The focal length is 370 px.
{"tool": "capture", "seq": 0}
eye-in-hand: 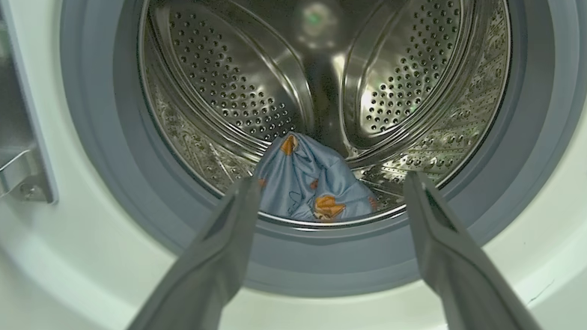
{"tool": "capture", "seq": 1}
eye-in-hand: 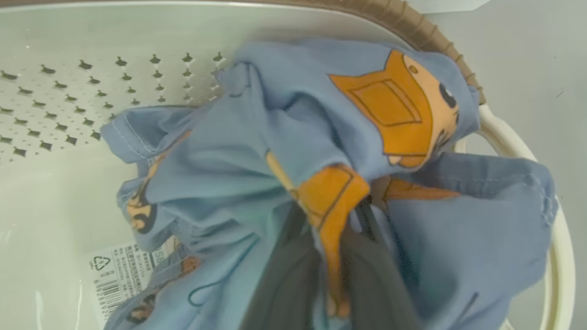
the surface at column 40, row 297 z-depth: 21.2 centimeters
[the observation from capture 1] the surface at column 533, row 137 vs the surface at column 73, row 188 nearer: The surface at column 73, row 188
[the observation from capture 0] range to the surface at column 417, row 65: 53.5 centimeters
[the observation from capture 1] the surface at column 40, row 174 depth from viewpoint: 21.1 centimeters
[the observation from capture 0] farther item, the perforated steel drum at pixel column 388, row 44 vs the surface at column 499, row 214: The perforated steel drum at pixel column 388, row 44
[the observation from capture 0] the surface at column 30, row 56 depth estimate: 21.0 centimeters
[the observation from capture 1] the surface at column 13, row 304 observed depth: 21.1 centimeters
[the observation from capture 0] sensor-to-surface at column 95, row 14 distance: 19.5 centimeters
